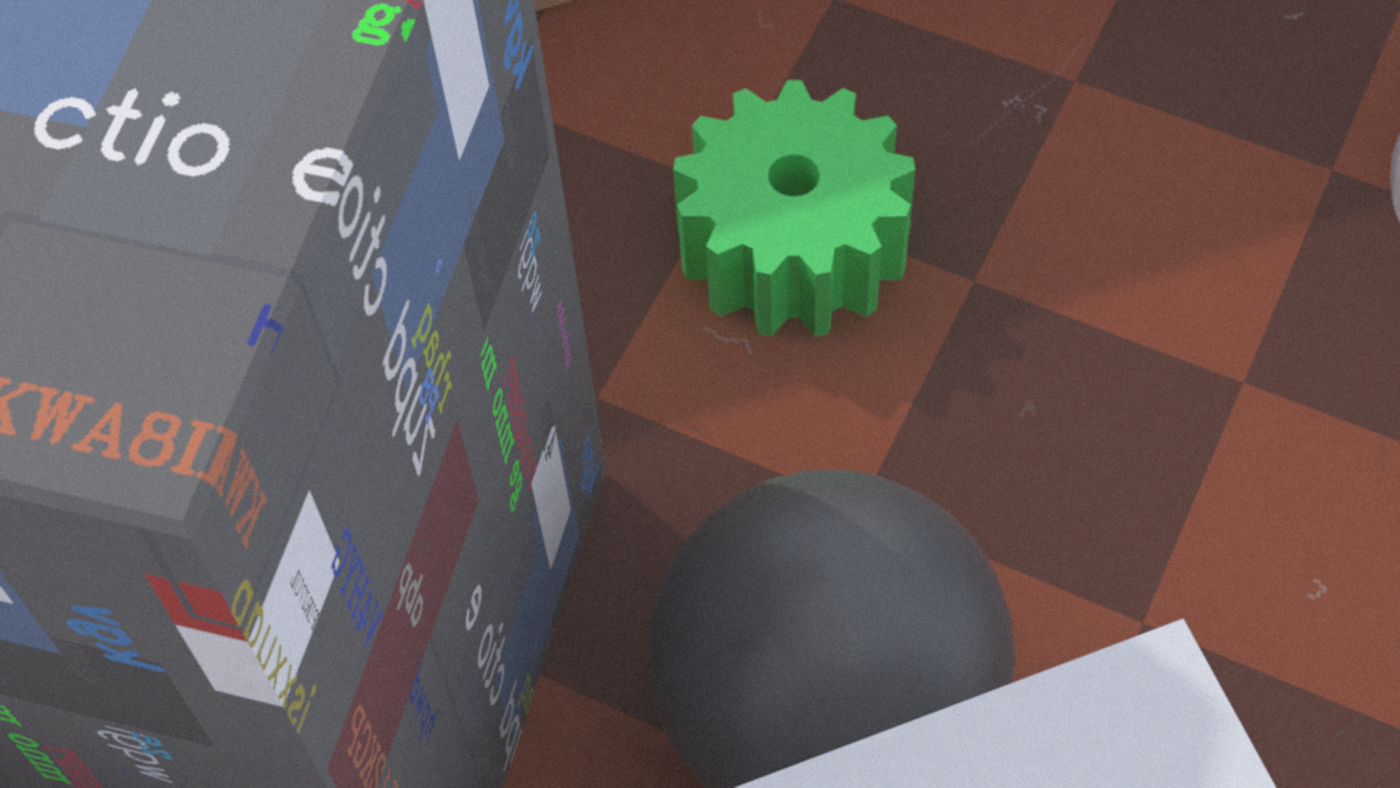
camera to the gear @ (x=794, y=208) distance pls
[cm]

26.4

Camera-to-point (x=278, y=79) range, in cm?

15.2

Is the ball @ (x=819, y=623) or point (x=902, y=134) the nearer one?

ball @ (x=819, y=623)

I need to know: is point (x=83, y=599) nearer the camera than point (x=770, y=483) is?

yes

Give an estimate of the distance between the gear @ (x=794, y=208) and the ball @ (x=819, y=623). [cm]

7.3

